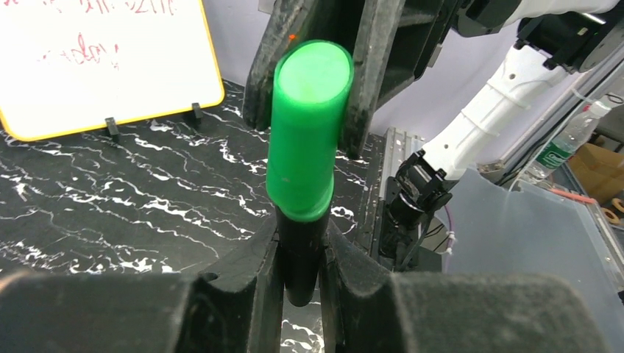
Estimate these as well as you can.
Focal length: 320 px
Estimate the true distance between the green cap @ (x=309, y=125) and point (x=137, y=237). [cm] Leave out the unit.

46.2

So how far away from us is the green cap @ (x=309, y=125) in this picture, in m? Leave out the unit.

0.060

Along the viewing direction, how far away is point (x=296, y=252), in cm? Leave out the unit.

10.0

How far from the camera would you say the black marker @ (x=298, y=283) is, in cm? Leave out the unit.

11.7

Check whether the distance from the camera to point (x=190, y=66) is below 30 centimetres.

No.

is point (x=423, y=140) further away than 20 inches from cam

Yes.

